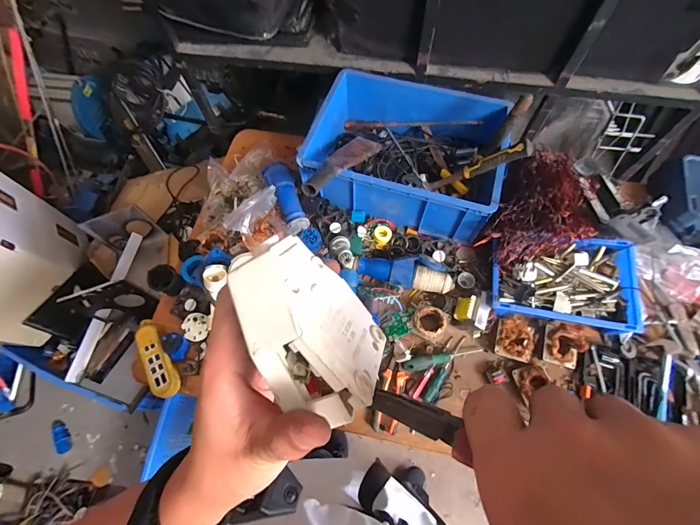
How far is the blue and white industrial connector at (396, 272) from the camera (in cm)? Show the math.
Endpoints: (350, 269), (454, 282)
True size ~ 26.0 cm
Apparent size = sqrt((454 - 350)**2 + (282 - 269)**2) = 105 px
Focal length ~ 340 px
Distance = focal length * true size / apparent size = 340 * 26.0 / 105 = 84.2 cm
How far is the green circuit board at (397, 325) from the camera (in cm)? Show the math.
Endpoints: (382, 325), (411, 325)
True size ~ 7.0 cm
Apparent size = 411 - 382 = 29 px
Distance = focal length * true size / apparent size = 340 * 7.0 / 29 = 82.1 cm
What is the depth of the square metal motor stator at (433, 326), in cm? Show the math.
Endpoints: (414, 313), (445, 330)
True size ~ 8.5 cm
Apparent size = sqrt((445 - 414)**2 + (330 - 313)**2) = 35 px
Distance = focal length * true size / apparent size = 340 * 8.5 / 35 = 82.6 cm
